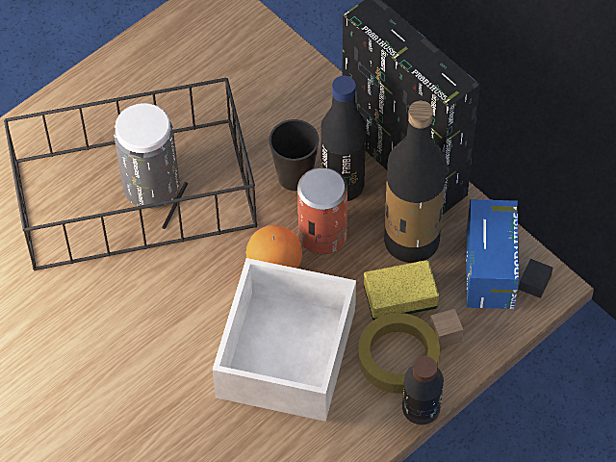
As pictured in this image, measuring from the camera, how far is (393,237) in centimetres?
252.2

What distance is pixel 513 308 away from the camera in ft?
8.248

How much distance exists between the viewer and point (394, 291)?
98.13 inches

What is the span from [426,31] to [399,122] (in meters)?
0.752

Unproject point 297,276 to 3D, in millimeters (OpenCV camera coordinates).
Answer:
(-13, 60, 2465)

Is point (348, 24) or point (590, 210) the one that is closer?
point (348, 24)

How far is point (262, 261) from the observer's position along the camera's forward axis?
8.180 ft

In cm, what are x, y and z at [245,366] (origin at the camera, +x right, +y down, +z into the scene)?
(-8.1, 17.7, 247.1)

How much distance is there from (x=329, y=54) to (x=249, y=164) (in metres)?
1.050

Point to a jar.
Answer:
(146, 155)

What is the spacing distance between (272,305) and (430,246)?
0.744 ft

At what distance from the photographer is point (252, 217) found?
2591 millimetres

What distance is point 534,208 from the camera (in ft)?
10.889

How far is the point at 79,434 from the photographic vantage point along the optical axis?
2.425 m

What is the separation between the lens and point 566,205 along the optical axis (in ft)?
10.575

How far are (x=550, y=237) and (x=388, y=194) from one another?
94.0 centimetres

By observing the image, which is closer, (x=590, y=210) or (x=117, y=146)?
(x=117, y=146)

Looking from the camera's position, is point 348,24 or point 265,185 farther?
point 265,185
